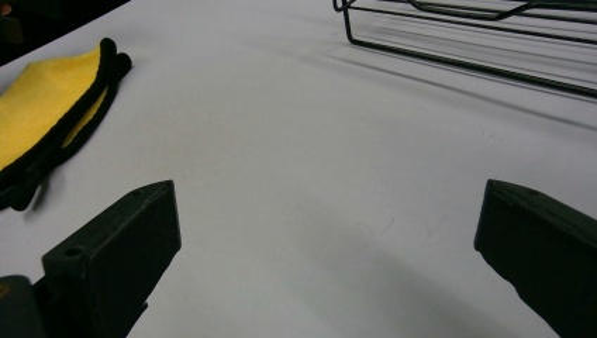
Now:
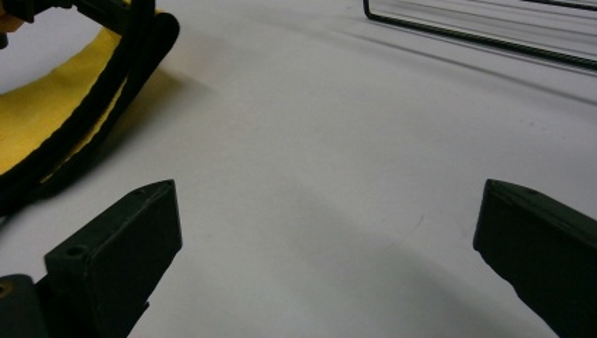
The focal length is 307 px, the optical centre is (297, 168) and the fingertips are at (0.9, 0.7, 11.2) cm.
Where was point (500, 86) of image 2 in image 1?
[466, 102]
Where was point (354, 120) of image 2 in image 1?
[335, 134]
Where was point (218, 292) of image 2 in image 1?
[210, 291]
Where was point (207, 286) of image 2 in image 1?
[199, 286]
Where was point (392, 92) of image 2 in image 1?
[370, 109]
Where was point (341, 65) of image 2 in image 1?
[325, 85]
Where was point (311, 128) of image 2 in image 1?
[297, 142]
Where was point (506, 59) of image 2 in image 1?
[472, 79]
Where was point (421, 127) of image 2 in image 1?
[395, 139]
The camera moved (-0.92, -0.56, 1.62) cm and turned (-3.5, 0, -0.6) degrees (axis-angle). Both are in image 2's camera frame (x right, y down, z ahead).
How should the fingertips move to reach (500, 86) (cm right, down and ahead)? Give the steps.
Same point in image 1: (466, 102)
Lens distortion: small
Without the rotation = (466, 102) rotated by (3.5, 0, 0.6) degrees = (469, 84)
Disparity in x = 469 - 500 = -31 px
Pixels from centre = 469 - 297 = 172 px
Depth = (focal length * move right - pixels from centre * move ahead) / disparity = (307 * (-0.92) - 172 * 1.62) / (-31) = (-282.44 - 278.64) / (-31) = -561.08 / (-31) = 18.1 cm
Right of the camera = (x - centre x) * depth / focal length = (500 - 297) * 18.1 / 307 = 12.0 cm
Down from the camera = (y - centre y) * depth / focal length = (86 - 168) * 18.1 / 307 = -4.8 cm
Offset = (right, down, depth) - fingertips = (12.0, -4.8, 18.1) - (0.9, 0.7, 11.2) = (11.1, -5.5, 6.9) cm
Would the fingertips close on that exact spot? no
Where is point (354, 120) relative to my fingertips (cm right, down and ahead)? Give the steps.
Same point in image 1: (335, 134)
Lens distortion: small
Without the rotation = (335, 134) rotated by (3.5, 0, 0.6) degrees = (336, 115)
Disparity in x = 336 - 354 = -18 px
Pixels from centre = 336 - 297 = 39 px
Depth = (focal length * move right - pixels from centre * move ahead) / disparity = (307 * (-0.92) - 39 * 1.62) / (-18) = (-282.44 - 63.18) / (-18) = -345.62 / (-18) = 19.2 cm
Right of the camera = (x - centre x) * depth / focal length = (354 - 297) * 19.2 / 307 = 3.6 cm
Down from the camera = (y - centre y) * depth / focal length = (120 - 168) * 19.2 / 307 = -3.0 cm
Offset = (right, down, depth) - fingertips = (3.6, -3.0, 19.2) - (0.9, 0.7, 11.2) = (2.7, -3.7, 8.0) cm
Would the fingertips close on that exact spot? no
